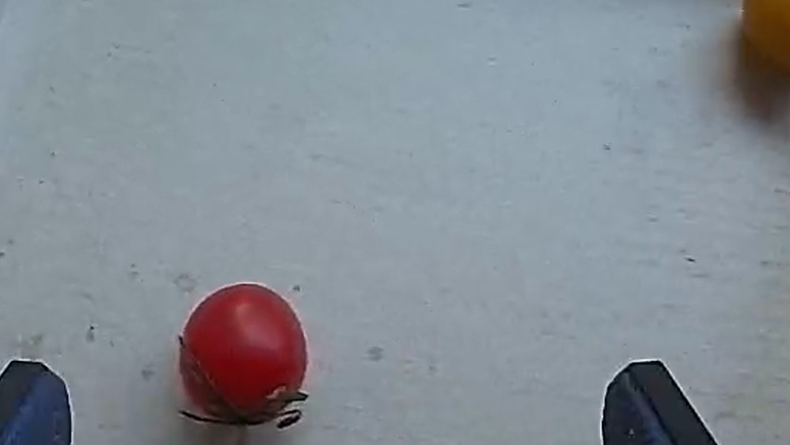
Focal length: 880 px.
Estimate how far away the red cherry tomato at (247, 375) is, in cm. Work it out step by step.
Real size ≈ 2.6 cm
Edges: (198, 302), (283, 427)
Apparent size = √((283 - 198)² + (427 - 302)²) = 151 px
Depth = focal length · real size / apparent size = 880 · 2.6 / 151 = 15.2 cm
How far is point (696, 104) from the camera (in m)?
0.172
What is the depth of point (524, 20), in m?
0.180
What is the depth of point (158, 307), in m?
0.162
